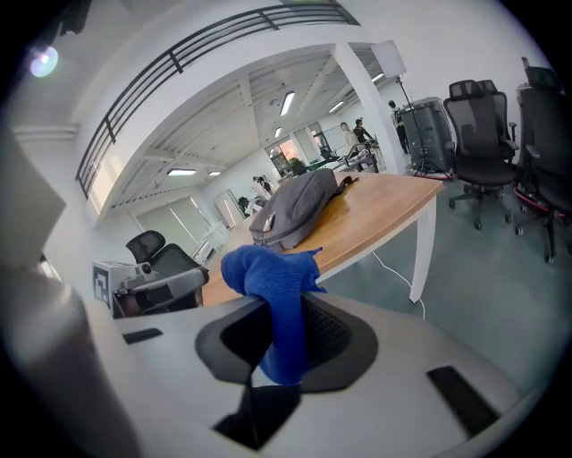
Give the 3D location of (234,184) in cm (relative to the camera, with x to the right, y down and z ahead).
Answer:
(-209.1, -162.7, 508.1)

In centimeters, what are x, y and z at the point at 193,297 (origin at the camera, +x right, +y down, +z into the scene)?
(-12.2, 9.4, 14.4)

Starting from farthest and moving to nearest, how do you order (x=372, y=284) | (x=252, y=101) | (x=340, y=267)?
(x=252, y=101) → (x=372, y=284) → (x=340, y=267)

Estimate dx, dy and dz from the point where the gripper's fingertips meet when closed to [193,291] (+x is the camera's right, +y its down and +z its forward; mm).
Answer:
(-111, 30, 34)

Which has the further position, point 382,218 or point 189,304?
point 382,218

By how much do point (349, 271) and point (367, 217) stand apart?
95.4 cm

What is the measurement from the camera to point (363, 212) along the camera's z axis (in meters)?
0.39

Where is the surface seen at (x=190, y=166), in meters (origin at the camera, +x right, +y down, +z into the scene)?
(-2.954, -1.801, 3.450)

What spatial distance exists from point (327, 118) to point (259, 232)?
560.2cm

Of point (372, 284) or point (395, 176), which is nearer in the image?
point (395, 176)

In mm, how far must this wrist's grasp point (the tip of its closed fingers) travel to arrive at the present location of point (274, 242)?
335

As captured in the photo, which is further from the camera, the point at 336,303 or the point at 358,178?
the point at 358,178

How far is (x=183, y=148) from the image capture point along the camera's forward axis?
7.878ft

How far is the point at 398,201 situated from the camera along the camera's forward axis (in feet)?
1.10

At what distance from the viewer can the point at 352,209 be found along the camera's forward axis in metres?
0.44

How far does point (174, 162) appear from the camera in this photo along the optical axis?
230.1 centimetres

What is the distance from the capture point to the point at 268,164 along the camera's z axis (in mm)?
4873

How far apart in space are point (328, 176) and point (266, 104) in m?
3.44

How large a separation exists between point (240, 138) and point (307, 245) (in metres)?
4.71

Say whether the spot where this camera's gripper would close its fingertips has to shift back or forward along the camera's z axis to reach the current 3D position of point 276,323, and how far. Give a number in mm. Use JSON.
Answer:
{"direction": "back", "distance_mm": 21}

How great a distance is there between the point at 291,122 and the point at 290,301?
557.8 centimetres

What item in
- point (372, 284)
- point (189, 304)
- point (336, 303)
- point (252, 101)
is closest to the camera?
point (336, 303)

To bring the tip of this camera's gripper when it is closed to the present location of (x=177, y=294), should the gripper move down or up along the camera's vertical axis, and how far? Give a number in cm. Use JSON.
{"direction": "down", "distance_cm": 3.0}

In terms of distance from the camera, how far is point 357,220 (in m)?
0.38

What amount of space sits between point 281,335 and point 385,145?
258.8 centimetres

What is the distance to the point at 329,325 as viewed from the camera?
65 millimetres

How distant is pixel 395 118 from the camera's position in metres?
1.82
